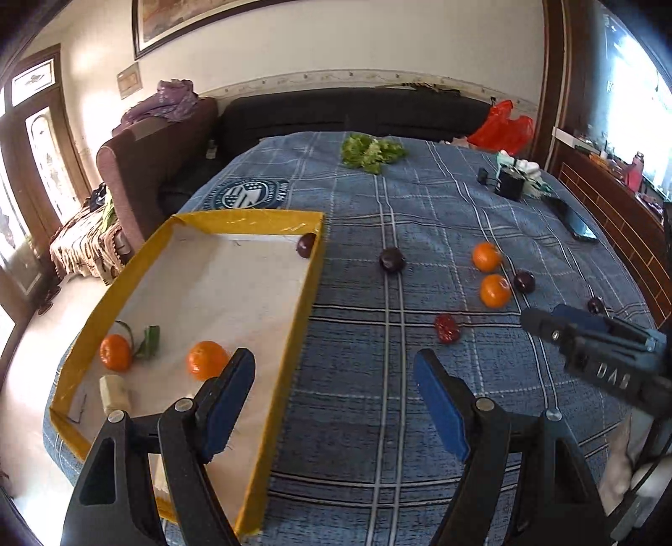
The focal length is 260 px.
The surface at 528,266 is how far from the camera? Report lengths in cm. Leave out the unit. 27.0
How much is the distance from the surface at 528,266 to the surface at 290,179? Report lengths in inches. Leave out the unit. 16.2
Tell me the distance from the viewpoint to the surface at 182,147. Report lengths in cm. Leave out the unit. 113.7
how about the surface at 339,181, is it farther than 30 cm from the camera Yep.
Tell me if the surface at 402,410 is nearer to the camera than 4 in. Nope.
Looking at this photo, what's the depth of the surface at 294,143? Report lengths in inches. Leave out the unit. 22.7
